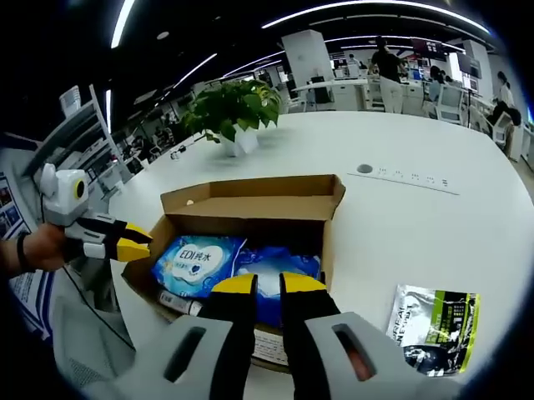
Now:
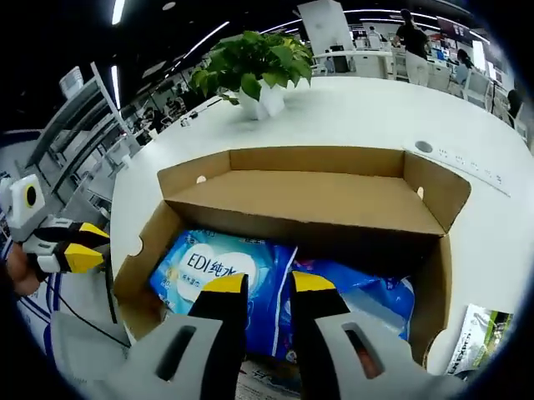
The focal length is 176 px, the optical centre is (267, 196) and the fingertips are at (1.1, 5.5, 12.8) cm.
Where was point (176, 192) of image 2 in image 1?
[173, 209]
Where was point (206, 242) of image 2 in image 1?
[192, 242]
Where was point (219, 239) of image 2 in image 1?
[201, 239]
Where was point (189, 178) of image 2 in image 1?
[182, 201]
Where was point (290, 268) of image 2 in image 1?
[242, 251]
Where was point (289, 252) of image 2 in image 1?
[242, 242]
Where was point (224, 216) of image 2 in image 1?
[204, 221]
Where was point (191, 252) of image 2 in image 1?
[182, 250]
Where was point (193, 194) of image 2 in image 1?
[186, 210]
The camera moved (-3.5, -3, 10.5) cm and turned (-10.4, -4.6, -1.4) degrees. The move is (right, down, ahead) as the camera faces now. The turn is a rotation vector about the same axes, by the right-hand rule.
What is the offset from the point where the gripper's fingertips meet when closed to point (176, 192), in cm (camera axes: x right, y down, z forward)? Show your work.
In image 1: (173, 209)
Lens distortion: too large to triangulate
Estimated depth: about 22.0 cm
Right of the camera: about -12.6 cm
Down from the camera: about -0.6 cm
Offset = (right, down, depth) - fingertips = (-12.6, -0.6, 22.0) - (1.1, 5.5, 12.8) = (-13.7, -6.1, 9.2) cm
Would closing now pinch that exact spot? no
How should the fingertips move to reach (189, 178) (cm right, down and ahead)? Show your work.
In image 1: (182, 201)
Lens distortion: too large to triangulate
Estimated depth: about 24.2 cm
Right of the camera: about -11.5 cm
Down from the camera: about -2.7 cm
Offset = (right, down, depth) - fingertips = (-11.5, -2.7, 24.2) - (1.1, 5.5, 12.8) = (-12.6, -8.2, 11.4) cm
Would closing now pinch that exact spot? no
